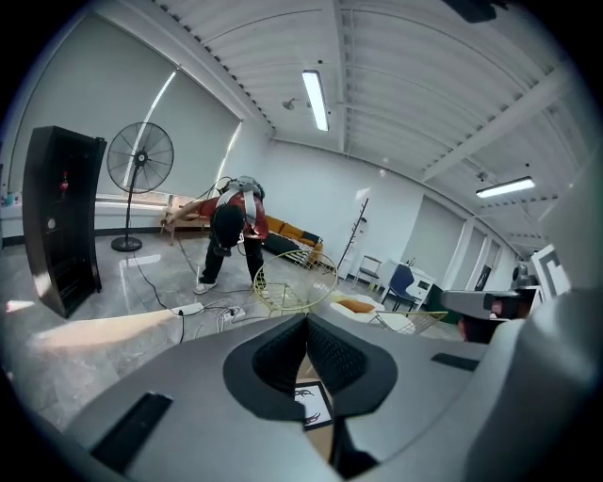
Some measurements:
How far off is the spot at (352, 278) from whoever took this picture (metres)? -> 3.1 meters
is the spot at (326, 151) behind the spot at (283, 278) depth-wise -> yes
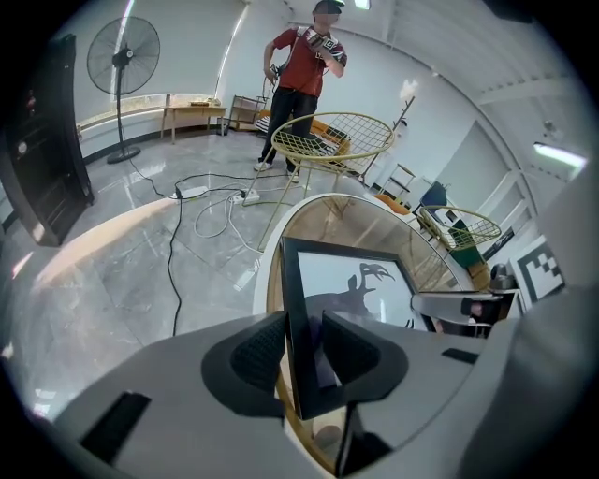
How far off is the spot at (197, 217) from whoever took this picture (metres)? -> 0.7 meters
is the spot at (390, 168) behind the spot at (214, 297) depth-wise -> yes
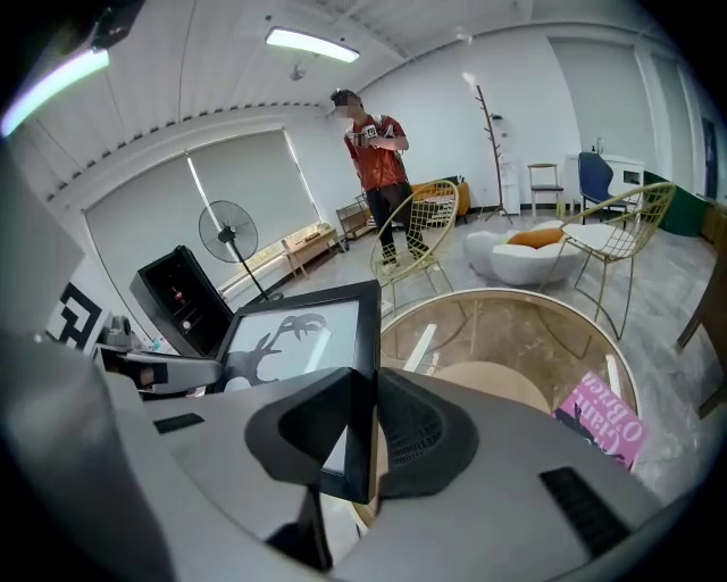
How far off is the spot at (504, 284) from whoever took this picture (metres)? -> 1.0 meters
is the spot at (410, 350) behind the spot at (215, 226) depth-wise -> no
